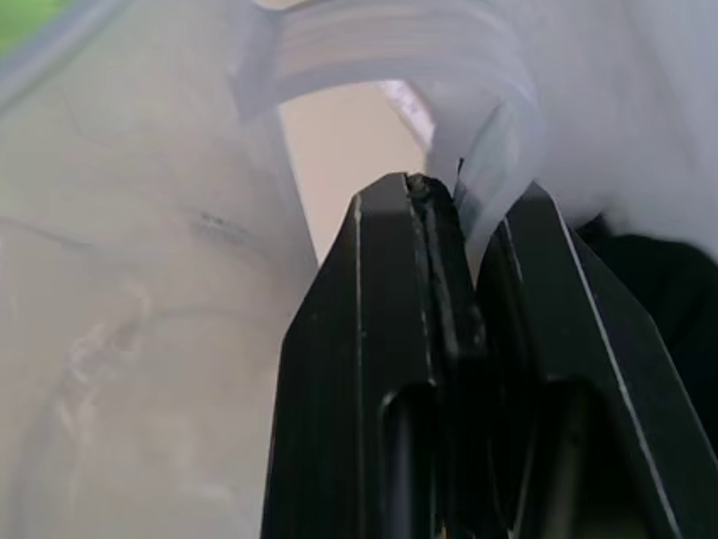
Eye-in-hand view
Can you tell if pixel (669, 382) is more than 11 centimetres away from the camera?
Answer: Nope.
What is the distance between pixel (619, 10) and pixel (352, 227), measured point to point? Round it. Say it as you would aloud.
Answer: Sixty-six centimetres.
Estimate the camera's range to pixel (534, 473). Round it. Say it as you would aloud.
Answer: Six centimetres.
